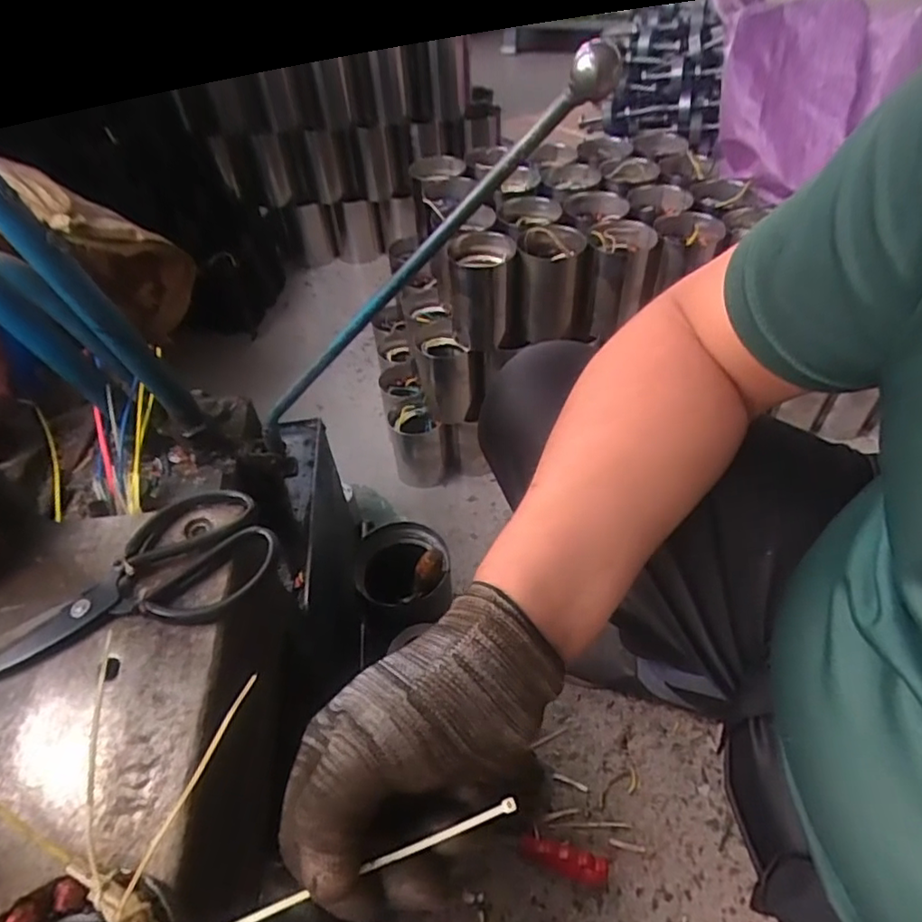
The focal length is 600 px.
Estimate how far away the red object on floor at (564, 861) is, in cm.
63.5
